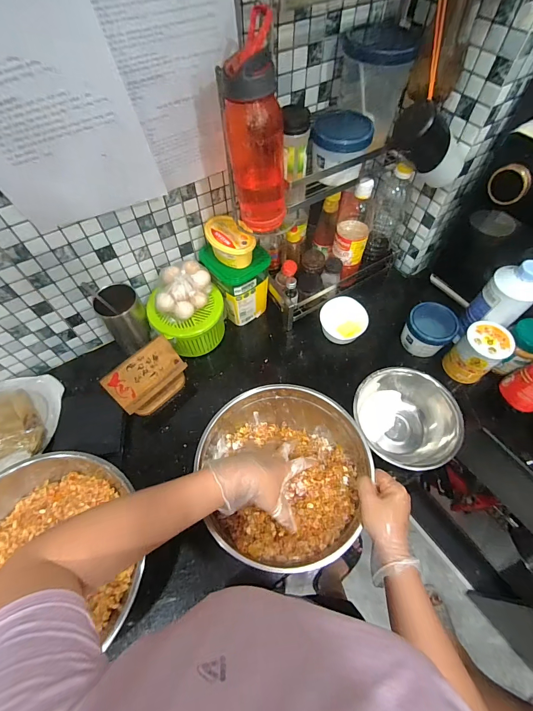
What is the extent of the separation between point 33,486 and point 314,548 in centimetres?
50.1

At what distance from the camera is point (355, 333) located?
2.495ft

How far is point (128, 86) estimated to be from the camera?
416 mm

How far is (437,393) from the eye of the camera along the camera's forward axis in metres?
0.63

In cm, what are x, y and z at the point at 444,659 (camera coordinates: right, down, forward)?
(19.9, 34.1, 37.0)

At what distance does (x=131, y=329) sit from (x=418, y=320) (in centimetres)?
61.4

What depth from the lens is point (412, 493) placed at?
1.32 meters

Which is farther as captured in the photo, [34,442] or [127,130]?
[34,442]

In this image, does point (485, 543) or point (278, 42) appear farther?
point (485, 543)

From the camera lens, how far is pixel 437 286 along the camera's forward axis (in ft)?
2.78

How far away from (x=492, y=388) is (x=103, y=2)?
0.89m

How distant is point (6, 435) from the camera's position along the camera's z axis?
0.62 meters

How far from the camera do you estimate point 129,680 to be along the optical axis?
0.19 metres

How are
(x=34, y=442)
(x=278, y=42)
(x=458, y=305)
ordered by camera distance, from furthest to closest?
1. (x=458, y=305)
2. (x=34, y=442)
3. (x=278, y=42)

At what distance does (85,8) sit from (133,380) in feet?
1.67

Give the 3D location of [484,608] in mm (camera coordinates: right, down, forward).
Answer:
(765, 885, 1156)

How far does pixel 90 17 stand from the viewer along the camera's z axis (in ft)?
1.16

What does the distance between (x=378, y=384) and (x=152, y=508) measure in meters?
0.50

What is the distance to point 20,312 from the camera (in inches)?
24.27

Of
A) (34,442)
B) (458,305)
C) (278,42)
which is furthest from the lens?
(458,305)

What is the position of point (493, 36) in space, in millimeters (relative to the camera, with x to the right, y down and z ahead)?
(346, -487, 504)

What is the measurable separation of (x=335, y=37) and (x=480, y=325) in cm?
57.8

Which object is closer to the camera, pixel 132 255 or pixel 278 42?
pixel 278 42
